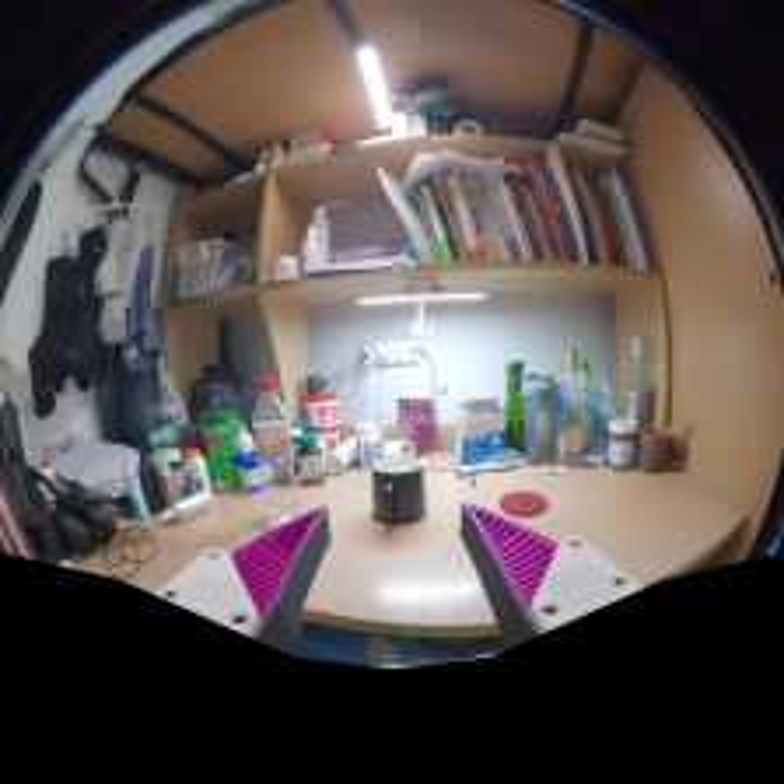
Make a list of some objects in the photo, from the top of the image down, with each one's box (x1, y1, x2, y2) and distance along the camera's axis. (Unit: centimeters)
1. book: [546, 144, 588, 262], 50.4 cm
2. book: [570, 168, 609, 266], 51.5 cm
3. book: [483, 168, 532, 259], 60.1 cm
4. book: [434, 172, 469, 259], 60.7 cm
5. book: [444, 172, 483, 259], 59.3 cm
6. book: [469, 172, 511, 262], 60.7 cm
7. book: [518, 172, 560, 259], 58.6 cm
8. book: [416, 182, 452, 262], 64.9 cm
9. clear plastic bottle: [626, 336, 651, 427], 62.7 cm
10. green glass bottle: [504, 360, 525, 452], 78.2 cm
11. gray shaker bottle: [522, 374, 556, 466], 67.4 cm
12. clear plastic bottle: [252, 378, 294, 486], 44.8 cm
13. black mug: [371, 458, 427, 525], 48.4 cm
14. red round coaster: [500, 490, 550, 518], 50.0 cm

